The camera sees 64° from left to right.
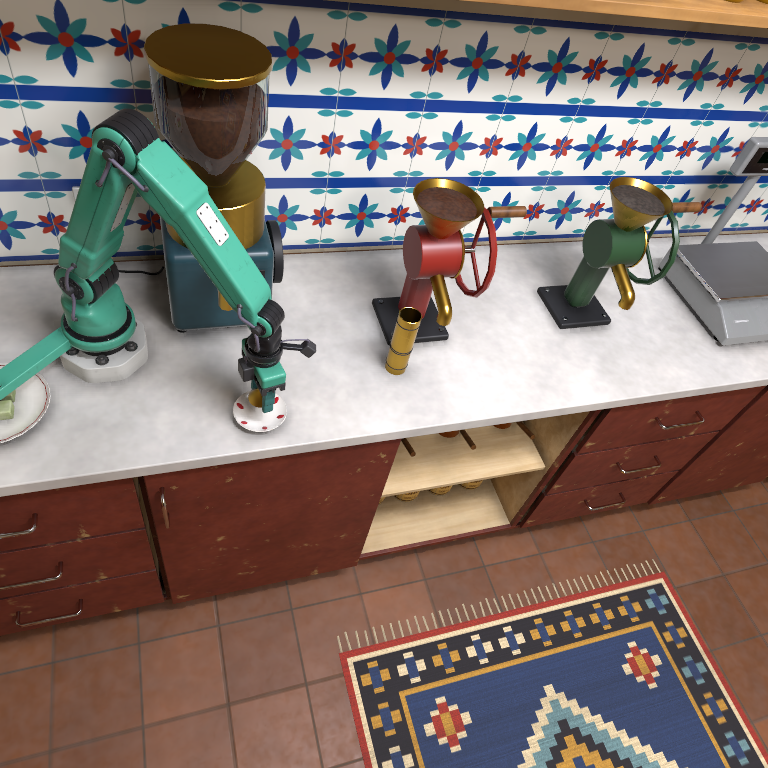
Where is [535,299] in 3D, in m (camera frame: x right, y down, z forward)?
(0.415, -0.231, 1.696)

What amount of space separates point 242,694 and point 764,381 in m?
1.666

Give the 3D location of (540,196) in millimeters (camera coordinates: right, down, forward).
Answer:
(437, -524, 1732)

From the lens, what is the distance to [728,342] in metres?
1.691

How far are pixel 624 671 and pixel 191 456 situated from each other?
1564 mm

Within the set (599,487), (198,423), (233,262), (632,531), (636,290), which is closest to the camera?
(233,262)

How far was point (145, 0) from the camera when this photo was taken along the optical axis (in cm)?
110.3

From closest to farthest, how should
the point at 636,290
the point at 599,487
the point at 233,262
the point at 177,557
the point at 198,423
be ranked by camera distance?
the point at 233,262 → the point at 198,423 → the point at 177,557 → the point at 636,290 → the point at 599,487

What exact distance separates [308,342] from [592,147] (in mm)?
1014

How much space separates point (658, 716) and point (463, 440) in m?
1.041

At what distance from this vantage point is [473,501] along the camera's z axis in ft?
6.961

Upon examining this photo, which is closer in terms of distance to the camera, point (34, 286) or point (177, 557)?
point (34, 286)

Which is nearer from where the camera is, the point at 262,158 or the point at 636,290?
the point at 262,158

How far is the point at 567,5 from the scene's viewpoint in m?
1.120

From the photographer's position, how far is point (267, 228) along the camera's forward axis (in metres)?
1.390

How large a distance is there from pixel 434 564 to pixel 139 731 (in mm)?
978

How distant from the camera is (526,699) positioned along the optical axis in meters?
1.853

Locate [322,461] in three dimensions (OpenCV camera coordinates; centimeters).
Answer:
(-13.5, 17.0, 136.2)

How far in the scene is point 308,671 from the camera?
1.798 m

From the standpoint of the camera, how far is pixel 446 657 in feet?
6.197

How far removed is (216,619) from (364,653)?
0.453m

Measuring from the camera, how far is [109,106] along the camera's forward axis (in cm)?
122.6

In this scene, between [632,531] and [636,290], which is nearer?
[636,290]
